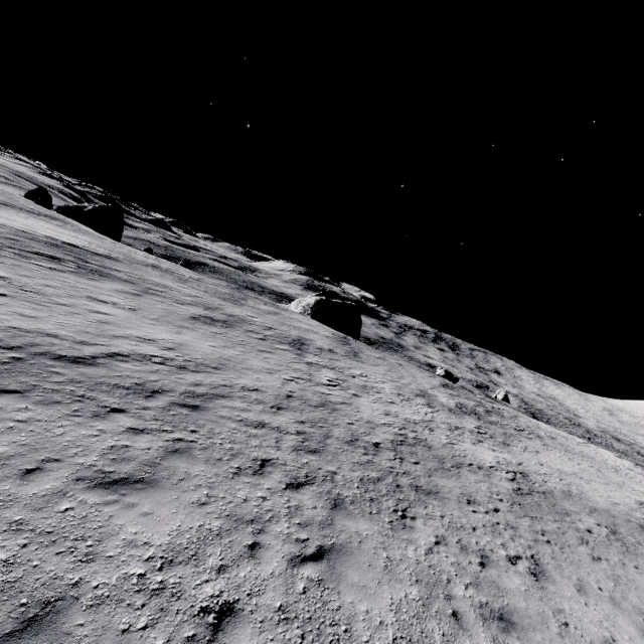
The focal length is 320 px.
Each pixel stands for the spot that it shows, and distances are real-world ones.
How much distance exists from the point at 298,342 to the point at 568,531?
2121 cm

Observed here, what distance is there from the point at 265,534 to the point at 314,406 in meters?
8.39

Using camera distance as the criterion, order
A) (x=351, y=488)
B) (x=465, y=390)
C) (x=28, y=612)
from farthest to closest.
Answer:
(x=465, y=390), (x=351, y=488), (x=28, y=612)

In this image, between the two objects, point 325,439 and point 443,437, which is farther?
point 443,437

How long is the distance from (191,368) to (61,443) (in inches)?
264

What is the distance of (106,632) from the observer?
3.88 m

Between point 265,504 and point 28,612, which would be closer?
point 28,612

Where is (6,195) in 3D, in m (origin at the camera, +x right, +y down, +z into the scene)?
(-44.97, -18.00, 45.91)

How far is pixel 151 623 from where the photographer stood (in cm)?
415

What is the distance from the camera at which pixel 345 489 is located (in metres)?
8.95

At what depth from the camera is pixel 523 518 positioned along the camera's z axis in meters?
11.6

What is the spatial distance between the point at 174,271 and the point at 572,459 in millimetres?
44786

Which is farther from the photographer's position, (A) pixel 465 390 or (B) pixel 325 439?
(A) pixel 465 390

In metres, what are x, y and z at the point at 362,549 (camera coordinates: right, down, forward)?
(0.88, 4.90, 6.93)

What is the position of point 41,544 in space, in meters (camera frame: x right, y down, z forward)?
(-3.96, 3.15, 4.55)

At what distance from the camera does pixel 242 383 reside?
13781 mm

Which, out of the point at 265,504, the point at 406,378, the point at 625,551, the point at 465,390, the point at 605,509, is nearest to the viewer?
the point at 265,504

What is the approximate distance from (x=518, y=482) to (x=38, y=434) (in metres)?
18.2

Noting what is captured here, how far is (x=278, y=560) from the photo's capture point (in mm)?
5820

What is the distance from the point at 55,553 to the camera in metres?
4.50

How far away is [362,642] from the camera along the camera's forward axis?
196 inches

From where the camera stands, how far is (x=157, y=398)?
979cm

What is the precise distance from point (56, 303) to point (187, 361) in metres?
6.83
